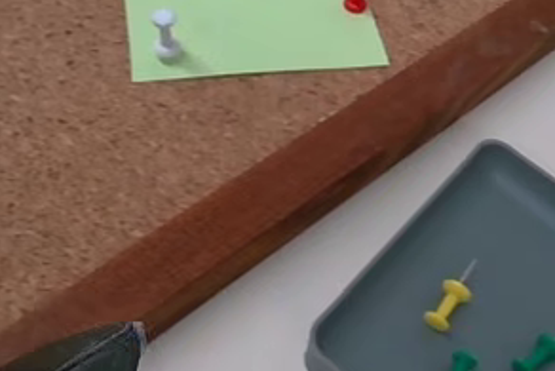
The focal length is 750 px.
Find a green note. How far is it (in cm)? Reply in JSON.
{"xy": [255, 14], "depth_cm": 23.0}
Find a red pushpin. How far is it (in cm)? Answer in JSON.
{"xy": [352, 2], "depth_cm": 23.8}
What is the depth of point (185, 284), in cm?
18.1
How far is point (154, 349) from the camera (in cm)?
18.5
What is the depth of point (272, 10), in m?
0.232
